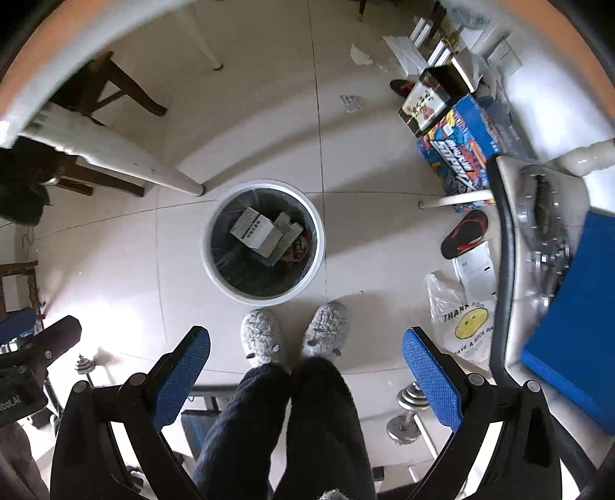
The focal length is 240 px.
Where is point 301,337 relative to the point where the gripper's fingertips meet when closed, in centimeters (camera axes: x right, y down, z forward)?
(-1.8, 21.2, 60.0)

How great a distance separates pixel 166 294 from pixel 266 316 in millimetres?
386

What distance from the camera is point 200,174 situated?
72.1 centimetres

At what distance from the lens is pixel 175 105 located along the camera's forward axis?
712mm

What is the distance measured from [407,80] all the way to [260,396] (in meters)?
1.124

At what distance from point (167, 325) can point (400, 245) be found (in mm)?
859

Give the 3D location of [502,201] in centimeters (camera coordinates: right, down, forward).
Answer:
(33.6, -9.9, 29.6)

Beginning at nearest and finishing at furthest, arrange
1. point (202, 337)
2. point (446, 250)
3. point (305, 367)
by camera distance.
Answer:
point (202, 337), point (305, 367), point (446, 250)

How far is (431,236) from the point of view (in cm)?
70.1

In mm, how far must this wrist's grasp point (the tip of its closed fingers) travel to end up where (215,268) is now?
396

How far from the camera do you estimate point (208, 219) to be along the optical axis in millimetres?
463

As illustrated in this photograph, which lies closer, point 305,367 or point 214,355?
point 305,367

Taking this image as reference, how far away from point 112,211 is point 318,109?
91.0 centimetres

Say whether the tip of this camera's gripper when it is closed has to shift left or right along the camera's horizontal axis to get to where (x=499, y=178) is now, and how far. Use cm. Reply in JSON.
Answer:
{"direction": "right", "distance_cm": 33.2}

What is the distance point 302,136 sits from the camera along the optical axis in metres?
0.704

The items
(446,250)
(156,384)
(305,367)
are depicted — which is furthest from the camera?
(446,250)

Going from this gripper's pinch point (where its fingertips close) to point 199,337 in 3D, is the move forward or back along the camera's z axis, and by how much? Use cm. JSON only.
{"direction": "back", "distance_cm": 3.0}

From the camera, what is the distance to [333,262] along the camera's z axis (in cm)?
71.9

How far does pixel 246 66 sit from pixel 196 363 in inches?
40.48

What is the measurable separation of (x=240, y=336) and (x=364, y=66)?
43.15 inches

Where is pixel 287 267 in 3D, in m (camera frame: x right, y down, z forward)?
(-0.054, 0.022, 0.665)

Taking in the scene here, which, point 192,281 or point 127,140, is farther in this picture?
point 192,281

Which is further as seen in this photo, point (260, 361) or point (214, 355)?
point (214, 355)

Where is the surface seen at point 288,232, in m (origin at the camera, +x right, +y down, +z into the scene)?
(-0.046, -0.067, 0.608)

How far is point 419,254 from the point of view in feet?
2.317

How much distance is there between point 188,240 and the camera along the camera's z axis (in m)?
0.729

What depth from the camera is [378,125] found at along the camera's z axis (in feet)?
2.268
